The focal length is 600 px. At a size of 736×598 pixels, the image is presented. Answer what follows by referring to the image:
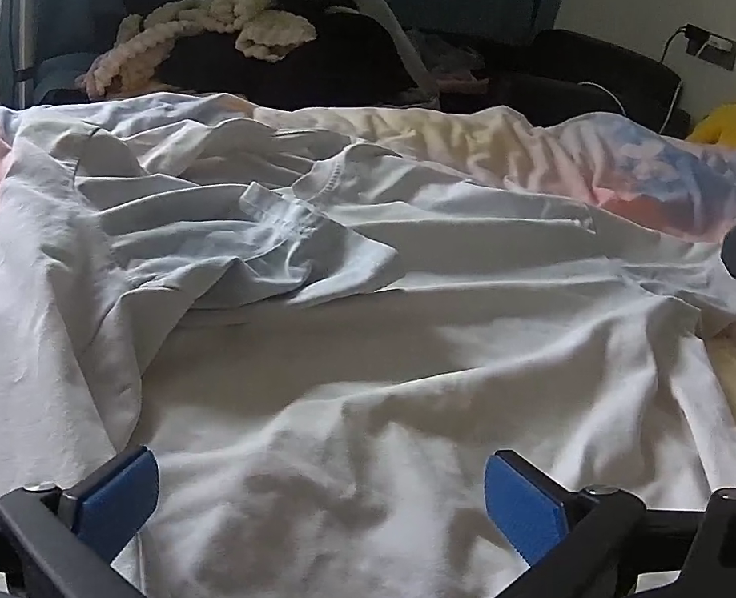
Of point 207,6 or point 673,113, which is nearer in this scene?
point 207,6

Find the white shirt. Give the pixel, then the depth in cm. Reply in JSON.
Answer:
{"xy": [368, 355], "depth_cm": 27.8}

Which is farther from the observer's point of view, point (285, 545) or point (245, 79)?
point (245, 79)

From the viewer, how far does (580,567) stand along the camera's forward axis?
7.4 centimetres

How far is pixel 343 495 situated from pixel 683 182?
592mm

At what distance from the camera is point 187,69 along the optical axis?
3.821 feet

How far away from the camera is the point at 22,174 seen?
10.89 inches

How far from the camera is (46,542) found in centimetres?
7.5

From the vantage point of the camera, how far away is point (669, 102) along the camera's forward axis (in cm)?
141.3

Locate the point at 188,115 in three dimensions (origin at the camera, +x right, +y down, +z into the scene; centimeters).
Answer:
(-16.0, -16.7, 50.9)

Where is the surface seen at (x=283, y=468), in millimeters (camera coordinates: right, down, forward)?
(-27, 56, 192)

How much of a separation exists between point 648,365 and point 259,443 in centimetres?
21.4

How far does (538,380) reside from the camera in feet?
0.895

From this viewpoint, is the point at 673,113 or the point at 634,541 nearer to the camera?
the point at 634,541

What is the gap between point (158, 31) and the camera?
112.5 centimetres

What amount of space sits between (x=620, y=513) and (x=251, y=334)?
20.4 centimetres

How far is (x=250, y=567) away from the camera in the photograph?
0.161m

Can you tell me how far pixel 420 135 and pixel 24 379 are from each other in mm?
504
